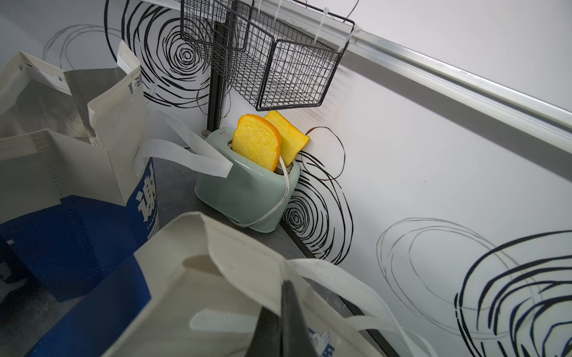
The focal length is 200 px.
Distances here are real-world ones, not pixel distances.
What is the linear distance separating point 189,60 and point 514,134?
68.6 centimetres

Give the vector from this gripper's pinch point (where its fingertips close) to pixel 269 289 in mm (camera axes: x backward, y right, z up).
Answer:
(16, -5, 9)

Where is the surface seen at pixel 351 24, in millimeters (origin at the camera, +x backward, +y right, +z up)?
(-331, 119, 237)

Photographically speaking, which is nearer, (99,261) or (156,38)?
(99,261)

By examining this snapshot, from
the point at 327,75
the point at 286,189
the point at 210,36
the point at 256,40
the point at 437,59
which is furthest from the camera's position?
the point at 210,36

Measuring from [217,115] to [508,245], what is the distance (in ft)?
2.439

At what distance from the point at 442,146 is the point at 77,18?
0.702 meters

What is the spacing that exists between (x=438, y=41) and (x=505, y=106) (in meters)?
0.116

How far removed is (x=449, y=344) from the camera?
0.352 meters

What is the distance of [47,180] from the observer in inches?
7.71

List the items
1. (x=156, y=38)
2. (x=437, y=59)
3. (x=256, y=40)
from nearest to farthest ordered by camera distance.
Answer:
(x=437, y=59) → (x=256, y=40) → (x=156, y=38)

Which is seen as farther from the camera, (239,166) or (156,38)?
(156,38)

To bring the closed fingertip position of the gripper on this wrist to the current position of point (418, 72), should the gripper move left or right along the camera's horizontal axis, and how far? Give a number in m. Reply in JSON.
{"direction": "right", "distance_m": 0.183}

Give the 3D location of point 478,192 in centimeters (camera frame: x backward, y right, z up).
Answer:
(-28.4, 28.2, -1.9)

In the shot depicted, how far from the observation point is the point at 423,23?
10.95 inches

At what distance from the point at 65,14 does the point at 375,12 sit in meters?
0.571

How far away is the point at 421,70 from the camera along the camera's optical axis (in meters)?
0.265

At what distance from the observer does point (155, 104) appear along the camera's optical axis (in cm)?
57.6

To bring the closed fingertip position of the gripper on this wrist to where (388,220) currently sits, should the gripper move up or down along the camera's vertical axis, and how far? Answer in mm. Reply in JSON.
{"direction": "down", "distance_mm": 28}

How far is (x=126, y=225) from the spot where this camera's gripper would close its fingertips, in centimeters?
25.7

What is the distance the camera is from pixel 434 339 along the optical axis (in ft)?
1.204

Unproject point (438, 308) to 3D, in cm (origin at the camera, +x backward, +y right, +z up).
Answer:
(-35.2, 28.1, -21.5)

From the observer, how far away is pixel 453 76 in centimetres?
24.0

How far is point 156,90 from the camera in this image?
21.97 inches

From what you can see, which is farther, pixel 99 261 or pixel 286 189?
pixel 286 189

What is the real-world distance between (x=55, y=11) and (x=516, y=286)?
0.873 m

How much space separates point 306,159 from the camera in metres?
0.494
